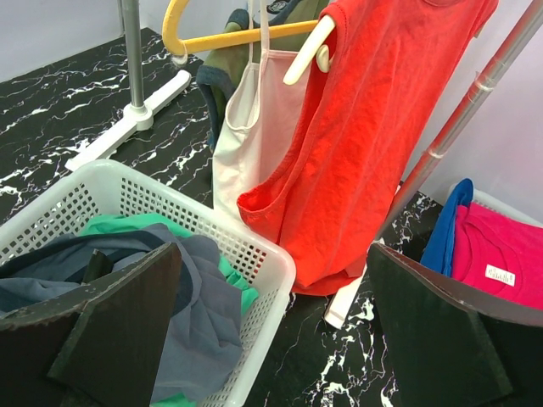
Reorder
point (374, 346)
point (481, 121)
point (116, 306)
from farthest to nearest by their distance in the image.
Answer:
point (481, 121), point (374, 346), point (116, 306)

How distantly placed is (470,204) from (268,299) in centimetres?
44.2

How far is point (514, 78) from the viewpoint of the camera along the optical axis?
21.56 inches

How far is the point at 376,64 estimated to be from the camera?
12.20 inches

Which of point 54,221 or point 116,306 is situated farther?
point 54,221

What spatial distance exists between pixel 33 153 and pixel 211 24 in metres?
0.488

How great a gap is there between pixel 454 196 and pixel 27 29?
0.960 meters

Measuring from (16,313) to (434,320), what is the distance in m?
0.101

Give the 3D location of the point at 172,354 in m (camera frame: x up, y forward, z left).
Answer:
(-0.140, 0.313, 0.097)

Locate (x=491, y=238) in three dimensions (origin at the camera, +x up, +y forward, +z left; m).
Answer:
(-0.056, 0.585, -0.385)

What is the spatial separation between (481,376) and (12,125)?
2.579 feet

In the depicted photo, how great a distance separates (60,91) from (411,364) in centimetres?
82.3

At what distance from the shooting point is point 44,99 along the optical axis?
670 mm

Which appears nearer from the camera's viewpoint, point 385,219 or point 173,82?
point 385,219

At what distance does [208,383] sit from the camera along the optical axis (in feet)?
1.156

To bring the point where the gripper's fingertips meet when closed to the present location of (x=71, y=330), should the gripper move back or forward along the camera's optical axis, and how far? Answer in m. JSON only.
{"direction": "back", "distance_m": 0.078}

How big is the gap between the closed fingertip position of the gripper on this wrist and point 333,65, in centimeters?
17.4

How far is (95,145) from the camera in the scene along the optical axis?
60.9cm

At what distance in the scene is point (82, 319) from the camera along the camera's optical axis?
0.246 ft

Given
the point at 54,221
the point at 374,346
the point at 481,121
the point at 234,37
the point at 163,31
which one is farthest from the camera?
the point at 481,121

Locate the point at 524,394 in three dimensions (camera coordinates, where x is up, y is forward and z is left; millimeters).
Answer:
(-34, 59, -45)

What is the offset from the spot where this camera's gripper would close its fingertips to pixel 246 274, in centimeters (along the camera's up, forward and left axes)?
(-8.6, 37.1, 4.3)

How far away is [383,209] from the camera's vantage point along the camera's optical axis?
1.676ft

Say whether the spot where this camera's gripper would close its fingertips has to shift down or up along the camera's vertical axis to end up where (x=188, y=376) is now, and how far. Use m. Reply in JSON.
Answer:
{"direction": "down", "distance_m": 0.150}

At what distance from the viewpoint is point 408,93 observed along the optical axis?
1.243 feet

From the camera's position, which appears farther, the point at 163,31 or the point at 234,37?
the point at 234,37

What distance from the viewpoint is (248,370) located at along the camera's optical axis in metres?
0.372
